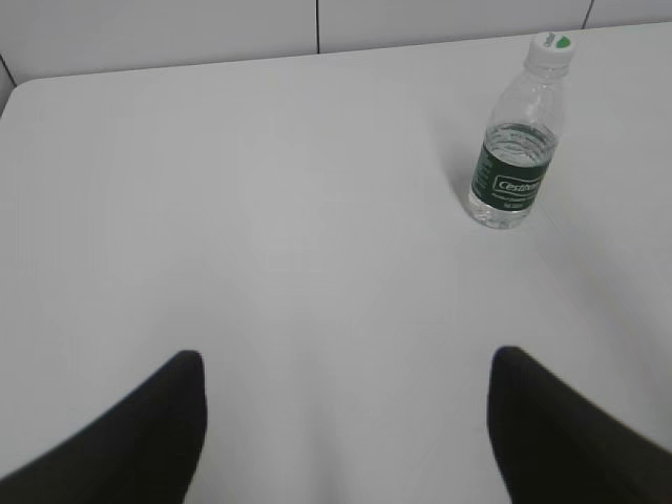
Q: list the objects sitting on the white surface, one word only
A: bottle
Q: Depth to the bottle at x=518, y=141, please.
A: 42.1 centimetres
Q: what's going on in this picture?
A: a small clear plastic bottle with a dark green label stands on a plain white surface, with two dark gripper fingers at the bottom edge.
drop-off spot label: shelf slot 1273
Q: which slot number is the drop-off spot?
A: the drop-off spot is slot 1273.
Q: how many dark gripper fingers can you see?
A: two fingers
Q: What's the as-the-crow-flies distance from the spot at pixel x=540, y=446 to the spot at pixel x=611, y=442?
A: 1.6 centimetres
